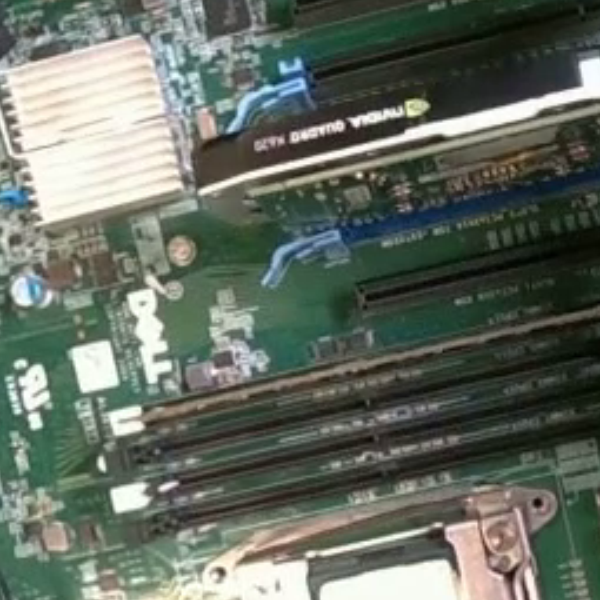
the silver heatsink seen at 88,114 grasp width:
4.3 centimeters
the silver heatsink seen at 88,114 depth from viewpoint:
25.3 centimeters
